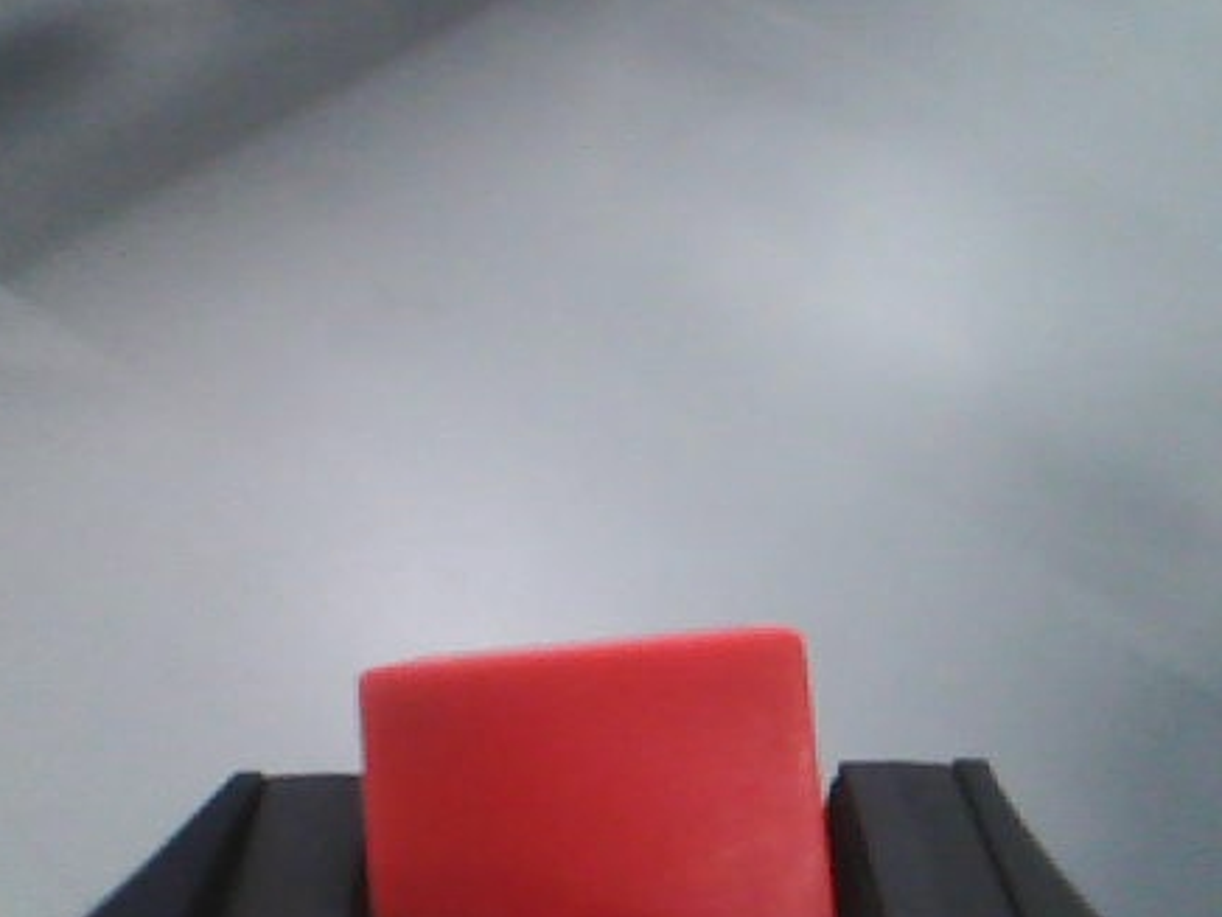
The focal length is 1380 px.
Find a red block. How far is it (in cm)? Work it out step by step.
Location: (601, 851)
Opposite edges: (374, 904), (829, 859)
Size in the image = √((829 − 374)² + (904 − 859)²) = 457 px
Real size ≈ 4.3 cm
Distance from the camera = focal length × real size ÷ size in the image = 1380 × 4.3 ÷ 457 = 13.0 cm
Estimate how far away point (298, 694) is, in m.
1.312
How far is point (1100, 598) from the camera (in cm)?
150.3
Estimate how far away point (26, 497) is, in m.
1.432
